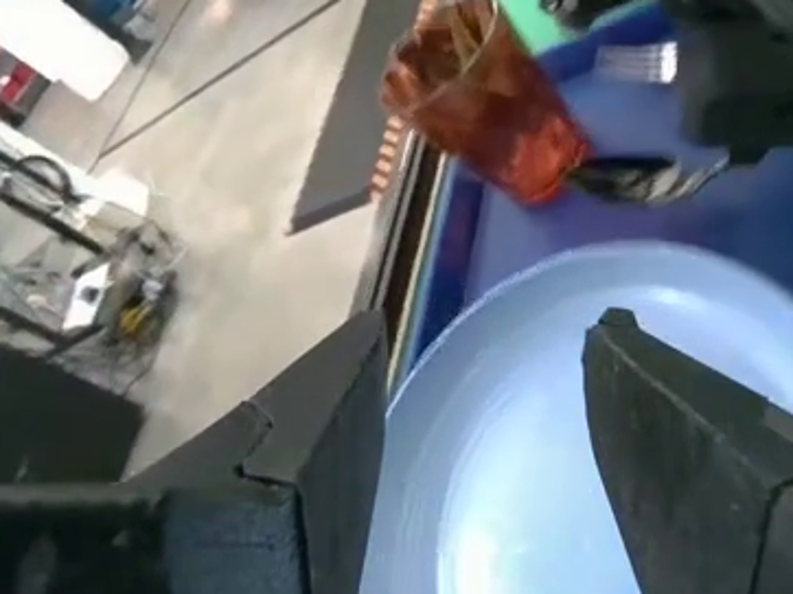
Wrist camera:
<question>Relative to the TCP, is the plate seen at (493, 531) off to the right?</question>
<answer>yep</answer>
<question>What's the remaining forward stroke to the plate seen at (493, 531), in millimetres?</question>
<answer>173 millimetres forward.</answer>
